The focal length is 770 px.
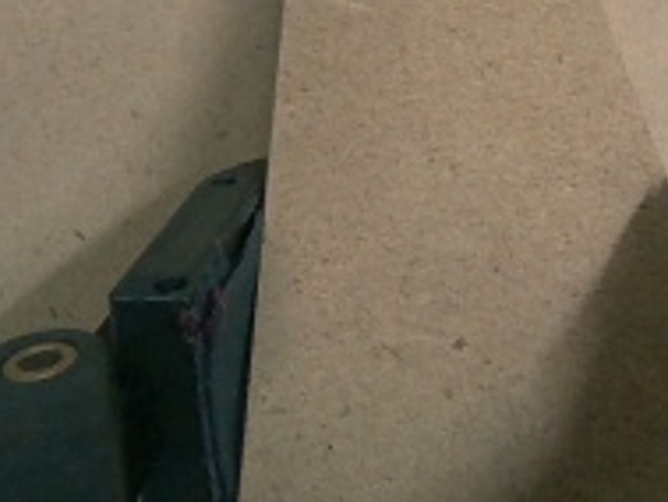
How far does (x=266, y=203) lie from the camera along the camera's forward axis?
0.09 m

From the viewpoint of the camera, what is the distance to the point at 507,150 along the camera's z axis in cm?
9.4

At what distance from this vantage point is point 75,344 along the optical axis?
7.1cm

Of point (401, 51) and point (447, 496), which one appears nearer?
point (447, 496)

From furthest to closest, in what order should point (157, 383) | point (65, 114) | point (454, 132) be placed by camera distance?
point (65, 114) > point (454, 132) > point (157, 383)

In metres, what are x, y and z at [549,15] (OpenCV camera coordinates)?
(0.031, -0.034, 0.106)

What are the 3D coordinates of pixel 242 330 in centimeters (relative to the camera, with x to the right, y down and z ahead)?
(-0.9, 0.8, 8.3)

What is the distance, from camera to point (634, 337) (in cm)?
8.4

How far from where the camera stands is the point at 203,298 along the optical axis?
74 millimetres

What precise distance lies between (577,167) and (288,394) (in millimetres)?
45

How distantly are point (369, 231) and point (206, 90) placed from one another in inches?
1.92

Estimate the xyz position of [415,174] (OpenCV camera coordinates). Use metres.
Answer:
(0.010, -0.009, 0.093)

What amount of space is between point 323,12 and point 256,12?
0.03 m

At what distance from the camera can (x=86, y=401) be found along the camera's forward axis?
6.4 centimetres

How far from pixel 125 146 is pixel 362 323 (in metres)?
0.05

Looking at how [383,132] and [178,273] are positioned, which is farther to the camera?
[383,132]

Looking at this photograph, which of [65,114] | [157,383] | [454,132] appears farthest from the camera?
[65,114]

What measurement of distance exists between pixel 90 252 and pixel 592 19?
0.258 feet

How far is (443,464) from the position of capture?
7.9 cm

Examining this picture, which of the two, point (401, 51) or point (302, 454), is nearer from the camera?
point (302, 454)

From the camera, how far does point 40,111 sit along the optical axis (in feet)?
0.39

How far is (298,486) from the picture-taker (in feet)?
0.26
